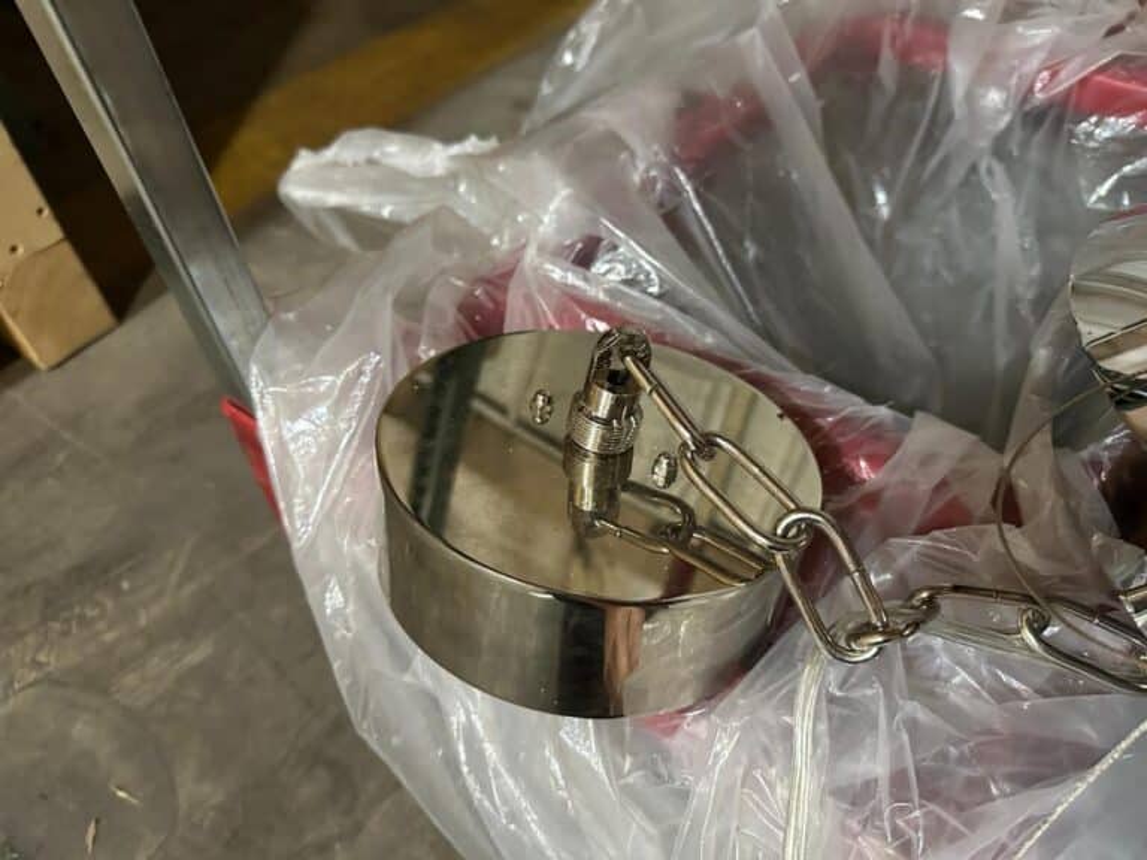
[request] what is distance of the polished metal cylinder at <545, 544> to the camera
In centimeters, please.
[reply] about 45.8 centimeters
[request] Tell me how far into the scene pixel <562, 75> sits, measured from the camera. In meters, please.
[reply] about 0.652 meters
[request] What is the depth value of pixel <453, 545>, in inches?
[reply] about 17.8 inches
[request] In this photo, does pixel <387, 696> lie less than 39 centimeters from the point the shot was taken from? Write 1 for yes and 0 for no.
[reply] 0
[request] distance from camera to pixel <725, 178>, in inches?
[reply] about 23.7 inches
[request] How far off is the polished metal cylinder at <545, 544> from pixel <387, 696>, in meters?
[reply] about 0.122 meters
